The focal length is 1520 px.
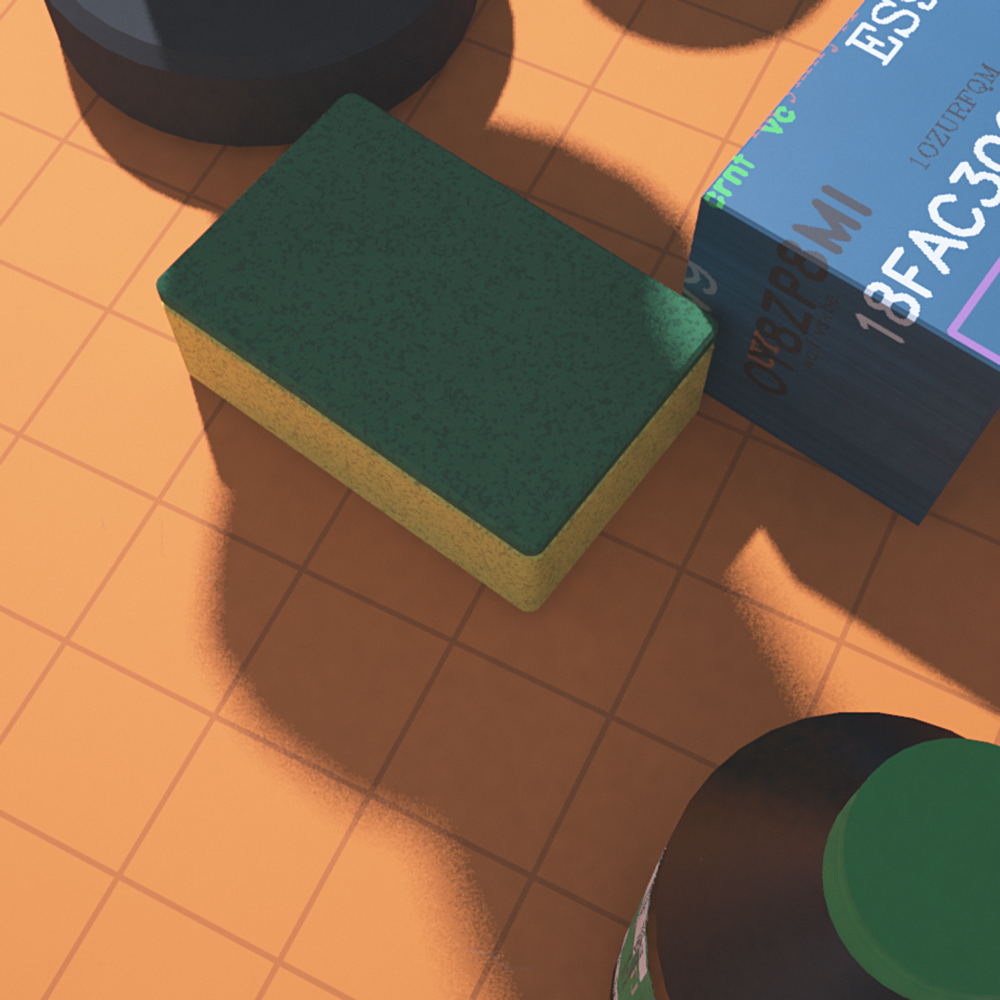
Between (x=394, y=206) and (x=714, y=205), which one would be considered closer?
(x=714, y=205)

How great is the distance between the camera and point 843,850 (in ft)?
0.589

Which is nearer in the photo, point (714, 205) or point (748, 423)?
point (714, 205)

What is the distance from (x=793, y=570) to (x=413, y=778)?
10.2 centimetres

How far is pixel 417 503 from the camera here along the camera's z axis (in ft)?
1.130

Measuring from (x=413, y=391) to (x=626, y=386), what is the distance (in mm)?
47

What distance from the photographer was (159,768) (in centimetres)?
34.2

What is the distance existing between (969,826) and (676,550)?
18.6cm

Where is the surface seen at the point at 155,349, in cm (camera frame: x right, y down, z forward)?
(-8.8, -3.8, 38.8)

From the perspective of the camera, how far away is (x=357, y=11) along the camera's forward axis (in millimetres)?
389

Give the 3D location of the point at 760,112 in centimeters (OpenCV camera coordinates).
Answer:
(7.2, -10.7, 41.9)

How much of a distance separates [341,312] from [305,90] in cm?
8.0

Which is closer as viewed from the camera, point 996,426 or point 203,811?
point 203,811

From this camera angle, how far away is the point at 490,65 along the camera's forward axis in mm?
426

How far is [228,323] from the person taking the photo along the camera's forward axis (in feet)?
1.128

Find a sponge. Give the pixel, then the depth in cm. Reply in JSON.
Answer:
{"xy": [440, 345], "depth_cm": 34.1}

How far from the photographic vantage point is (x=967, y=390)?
0.312 metres

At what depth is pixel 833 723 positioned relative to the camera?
9.07 inches
